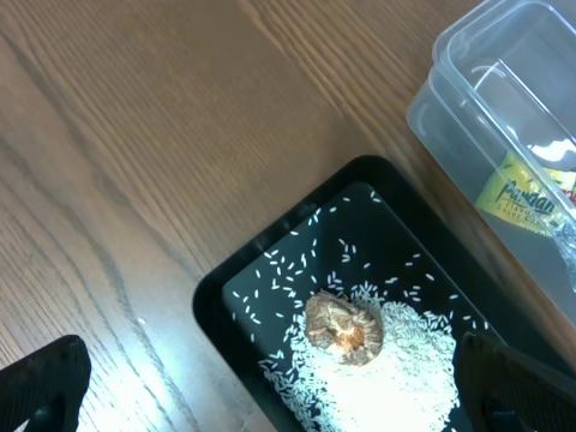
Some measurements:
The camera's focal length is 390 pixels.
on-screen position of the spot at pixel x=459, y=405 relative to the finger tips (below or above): below
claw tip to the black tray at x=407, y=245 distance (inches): 10
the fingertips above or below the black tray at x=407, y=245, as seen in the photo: below
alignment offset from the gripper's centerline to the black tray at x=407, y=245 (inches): right by 4; down by 4
